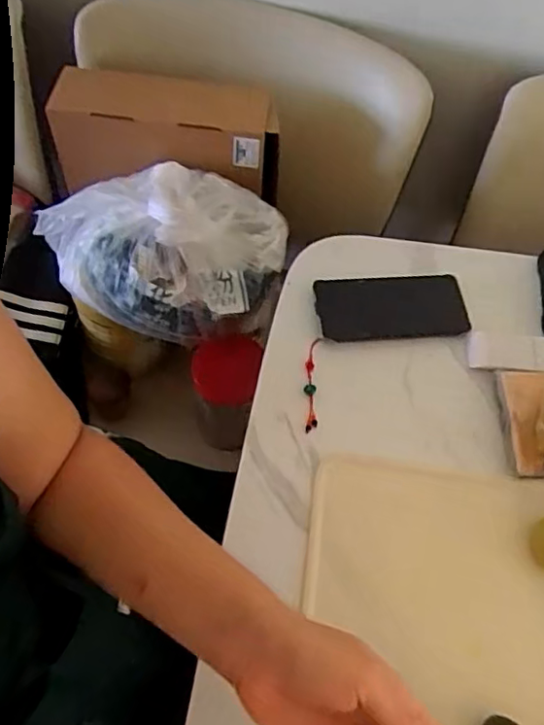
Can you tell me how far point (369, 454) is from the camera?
1.819 ft

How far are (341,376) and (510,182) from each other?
1.357 ft

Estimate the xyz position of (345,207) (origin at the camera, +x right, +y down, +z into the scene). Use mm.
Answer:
(106, -223, 839)

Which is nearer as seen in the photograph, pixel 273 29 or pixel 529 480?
pixel 529 480

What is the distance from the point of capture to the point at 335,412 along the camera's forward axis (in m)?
0.570

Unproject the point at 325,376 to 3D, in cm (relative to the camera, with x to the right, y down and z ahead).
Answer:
(5.4, 1.4, 58.5)

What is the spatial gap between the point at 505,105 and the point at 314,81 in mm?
240

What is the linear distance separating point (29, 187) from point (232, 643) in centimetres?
77.0

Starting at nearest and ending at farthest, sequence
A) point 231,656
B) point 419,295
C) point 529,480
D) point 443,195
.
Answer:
point 231,656 → point 529,480 → point 419,295 → point 443,195

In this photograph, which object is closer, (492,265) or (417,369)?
(417,369)

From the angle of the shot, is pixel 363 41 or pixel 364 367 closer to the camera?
pixel 364 367

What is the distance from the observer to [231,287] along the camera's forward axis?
2.140 feet

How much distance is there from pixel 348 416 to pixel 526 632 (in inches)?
9.29

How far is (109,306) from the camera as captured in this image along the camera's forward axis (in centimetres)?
67.9

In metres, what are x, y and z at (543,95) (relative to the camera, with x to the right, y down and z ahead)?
(0.326, -0.320, 0.700)

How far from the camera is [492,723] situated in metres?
0.446

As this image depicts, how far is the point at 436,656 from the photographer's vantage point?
47.3 cm

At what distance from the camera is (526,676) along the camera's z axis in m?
0.473

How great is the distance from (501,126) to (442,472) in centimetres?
47.4

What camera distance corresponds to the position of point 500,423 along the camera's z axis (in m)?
0.570

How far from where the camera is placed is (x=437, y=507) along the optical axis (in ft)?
1.749

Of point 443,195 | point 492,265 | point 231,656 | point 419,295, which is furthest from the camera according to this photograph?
point 443,195

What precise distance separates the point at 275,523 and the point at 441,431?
0.185m
